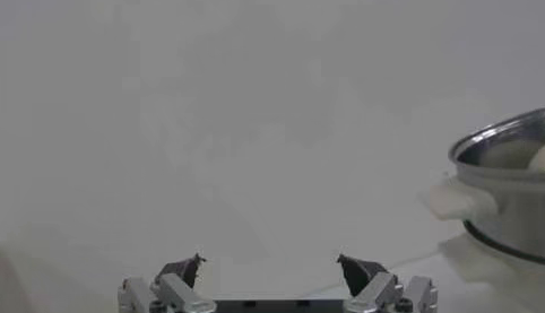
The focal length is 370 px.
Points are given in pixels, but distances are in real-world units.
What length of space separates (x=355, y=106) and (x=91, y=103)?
411mm

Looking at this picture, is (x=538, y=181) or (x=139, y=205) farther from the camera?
(x=139, y=205)

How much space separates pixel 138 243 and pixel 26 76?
1.014 feet

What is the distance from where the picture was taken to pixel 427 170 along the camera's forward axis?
0.631m

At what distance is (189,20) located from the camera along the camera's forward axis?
1.826 ft

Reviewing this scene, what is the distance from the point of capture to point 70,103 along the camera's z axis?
0.555 m

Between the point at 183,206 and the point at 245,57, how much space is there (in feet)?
0.837

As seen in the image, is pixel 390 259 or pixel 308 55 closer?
pixel 308 55

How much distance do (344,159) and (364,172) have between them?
0.134 feet

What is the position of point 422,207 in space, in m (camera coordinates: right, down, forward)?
(0.253, 0.087, 0.642)

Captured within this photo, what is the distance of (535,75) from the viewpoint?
2.019 ft

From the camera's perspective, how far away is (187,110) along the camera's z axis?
1.887ft

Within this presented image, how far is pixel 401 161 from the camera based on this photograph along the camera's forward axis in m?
0.624

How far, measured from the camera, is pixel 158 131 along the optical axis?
0.575m

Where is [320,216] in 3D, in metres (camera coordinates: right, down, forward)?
(0.080, 0.101, 0.627)

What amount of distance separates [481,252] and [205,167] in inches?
15.47

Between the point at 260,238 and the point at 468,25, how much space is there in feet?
1.531

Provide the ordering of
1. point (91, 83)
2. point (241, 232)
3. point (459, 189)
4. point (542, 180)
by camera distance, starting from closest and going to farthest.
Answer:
point (542, 180)
point (459, 189)
point (91, 83)
point (241, 232)

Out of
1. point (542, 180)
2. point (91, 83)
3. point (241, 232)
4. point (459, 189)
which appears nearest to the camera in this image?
point (542, 180)

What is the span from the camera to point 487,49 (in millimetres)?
604

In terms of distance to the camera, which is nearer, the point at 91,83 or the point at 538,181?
the point at 538,181

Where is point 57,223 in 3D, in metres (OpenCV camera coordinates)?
(-0.351, 0.108, 0.578)

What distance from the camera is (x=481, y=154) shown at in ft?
1.383
